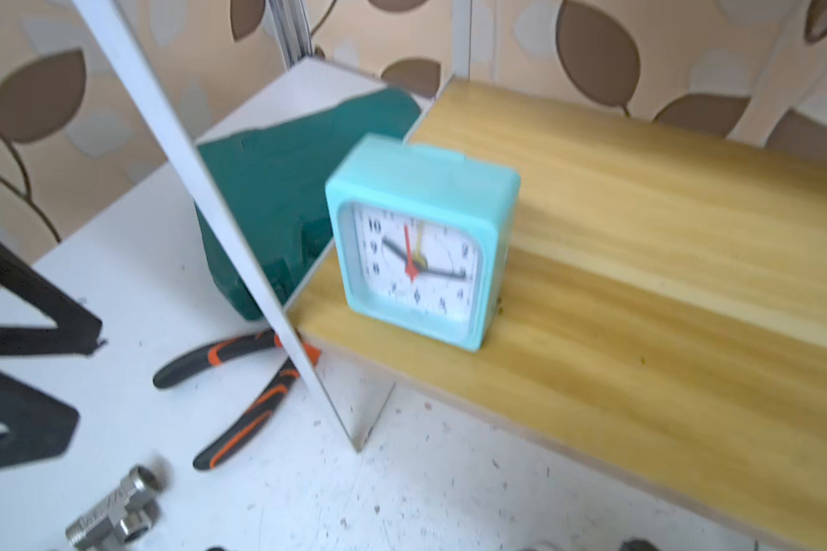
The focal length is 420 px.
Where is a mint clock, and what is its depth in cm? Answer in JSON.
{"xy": [419, 203], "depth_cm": 12.9}
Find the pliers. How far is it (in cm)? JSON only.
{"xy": [216, 353], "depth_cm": 34.4}
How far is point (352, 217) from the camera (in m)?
0.14
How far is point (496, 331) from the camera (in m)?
0.18
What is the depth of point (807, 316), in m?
0.17
